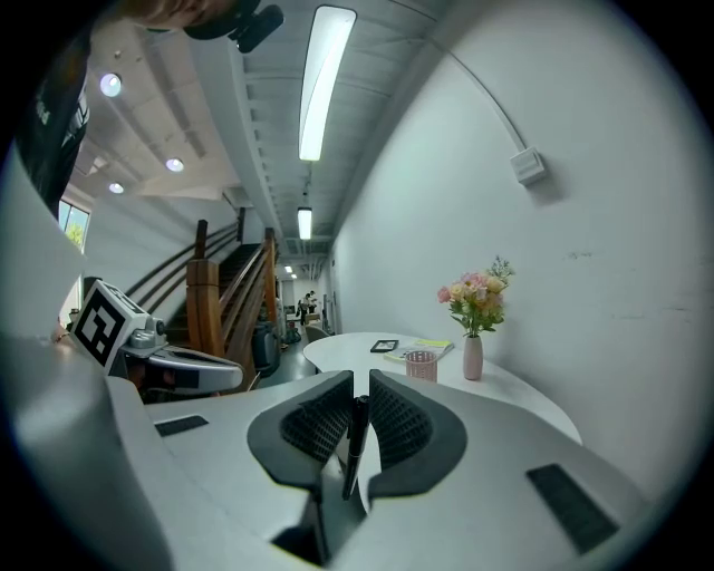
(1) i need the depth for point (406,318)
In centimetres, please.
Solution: 107.1 centimetres
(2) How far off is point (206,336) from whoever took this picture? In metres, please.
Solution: 0.828 metres
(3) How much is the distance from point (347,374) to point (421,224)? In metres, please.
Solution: 0.944 metres
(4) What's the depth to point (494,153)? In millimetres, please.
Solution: 408 millimetres
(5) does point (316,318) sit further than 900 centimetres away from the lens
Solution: Nope
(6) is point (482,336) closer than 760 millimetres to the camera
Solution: Yep
